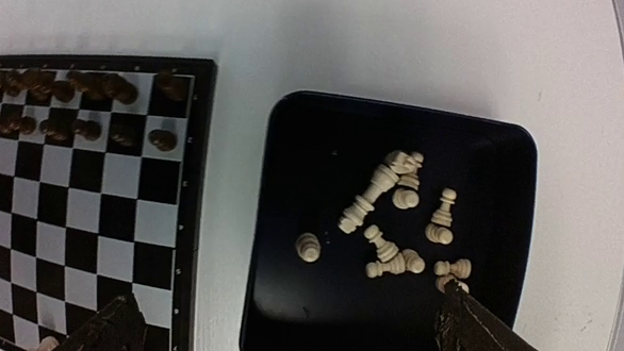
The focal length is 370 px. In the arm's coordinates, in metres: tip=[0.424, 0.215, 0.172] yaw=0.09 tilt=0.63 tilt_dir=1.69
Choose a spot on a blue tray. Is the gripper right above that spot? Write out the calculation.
Blue tray: at (299, 314)
Going straight down, the gripper lands at: (292, 242)
Error right in the image ~ 0.005 m
Error up in the image ~ -0.056 m
Image right, in the arm's axes = (cos(yaw), sin(yaw)) = (cos(0.09), sin(0.09)) = (0.996, 0.090)
Image up, in the arm's axes = (-sin(yaw), cos(yaw)) = (-0.090, 0.996)
Move = error right * image right + error up * image up = 0.005 * (0.996, 0.090) + (-0.056) * (-0.090, 0.996) = (0.010, -0.055) m
Target = tip + move = (0.424, 0.215) + (0.010, -0.055) = (0.434, 0.160) m
Distance to move = sqrt(0.010**2 + (-0.055)**2) = 0.056 m
Lined up (within 0.02 m)? 0.056 >= 0.02, so no
